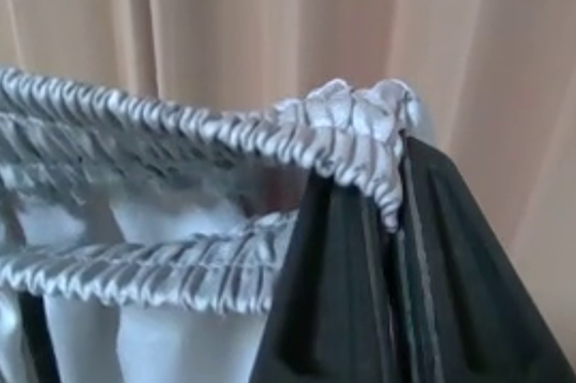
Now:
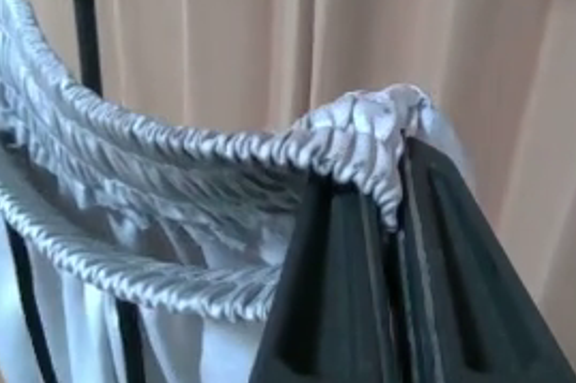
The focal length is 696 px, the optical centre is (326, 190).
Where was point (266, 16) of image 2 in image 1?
out of view
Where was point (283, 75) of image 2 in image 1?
[128, 33]
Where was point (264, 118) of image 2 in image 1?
[114, 82]
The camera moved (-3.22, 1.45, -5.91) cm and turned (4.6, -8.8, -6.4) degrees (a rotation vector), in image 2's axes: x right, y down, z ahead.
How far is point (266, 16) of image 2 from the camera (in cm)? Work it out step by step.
In image 1: out of view, so can't triangulate
Depth by eye ~ 88.9 cm
